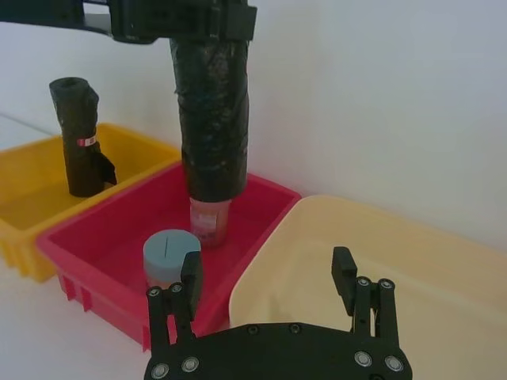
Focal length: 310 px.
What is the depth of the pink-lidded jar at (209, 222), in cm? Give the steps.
True size: about 4.5 cm
Edges: (191, 222), (228, 223)
Size in pixels = sqrt((228 - 191)^2 + (223 - 222)^2) = 37 px
Distance from the camera = focal length * true size / size in pixels = 310 * 4.5 / 37 = 37.7 cm
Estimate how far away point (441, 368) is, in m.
0.309
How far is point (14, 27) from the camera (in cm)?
54.5
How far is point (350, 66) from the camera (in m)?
0.354
